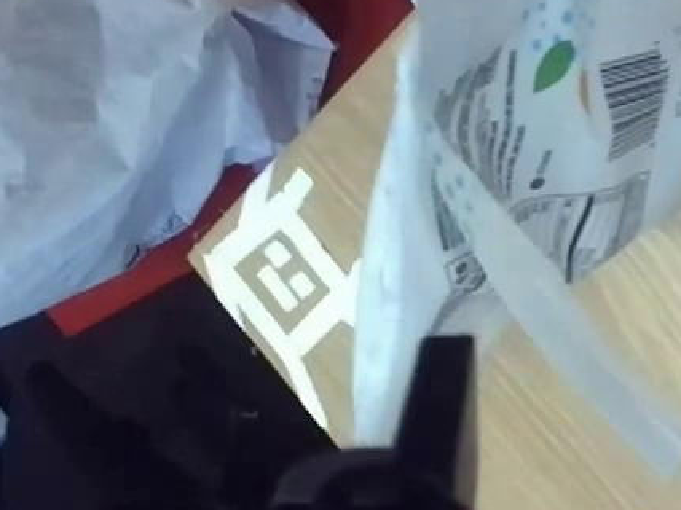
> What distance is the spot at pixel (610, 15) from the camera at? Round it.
Approximately 12 inches
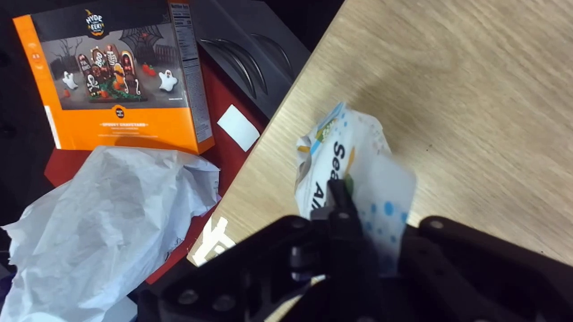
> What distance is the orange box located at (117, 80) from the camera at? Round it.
Approximately 21 inches
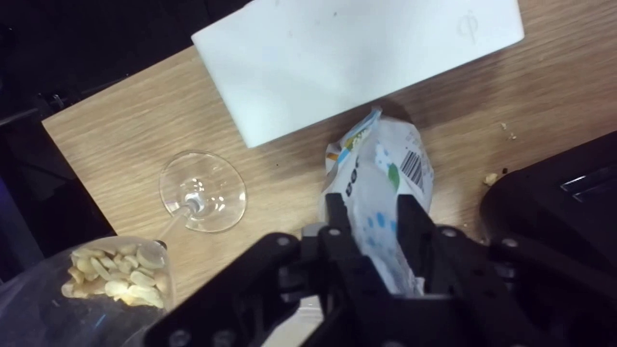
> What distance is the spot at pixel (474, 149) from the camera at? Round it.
Approximately 11 inches
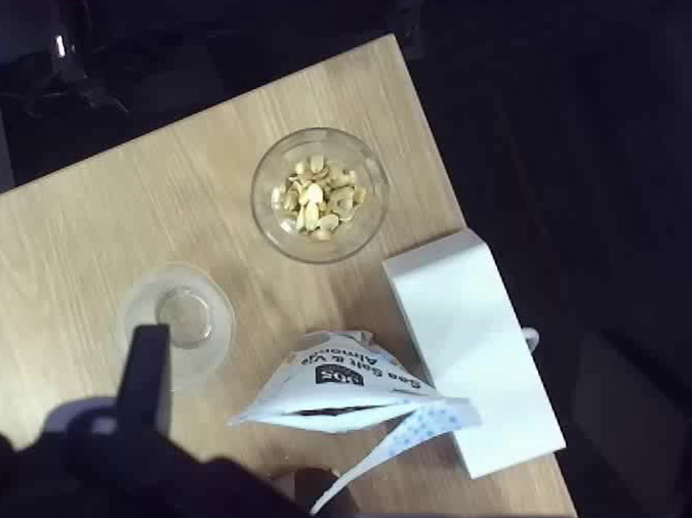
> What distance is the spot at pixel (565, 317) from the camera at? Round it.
Approximately 58 inches
